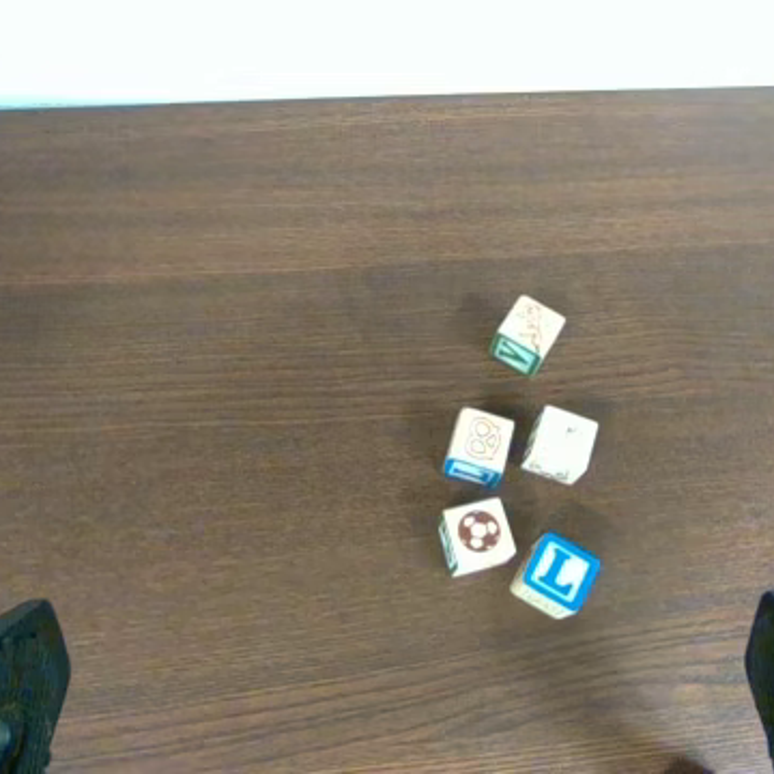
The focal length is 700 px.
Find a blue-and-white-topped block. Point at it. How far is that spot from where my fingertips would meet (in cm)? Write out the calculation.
Where the fingertips would meet: pixel (406, 636), depth ≈ 9.5 cm
Blue-and-white-topped block: pixel (555, 577), depth ≈ 34.4 cm
Forward = object depth - fingertip depth = 34.4 - 9.5 = 24.9 cm
Right of the fingertips ≈ 7.1 cm
Down from the fingertips ≈ 5.9 cm
Distance = sqrt(forward^2 + right^2 + down^2) = sqrt(24.9^2 + 7.1^2 + 5.9^2) = 26.6 cm
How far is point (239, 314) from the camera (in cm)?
42.8
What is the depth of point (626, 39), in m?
0.494
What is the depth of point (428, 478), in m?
0.393
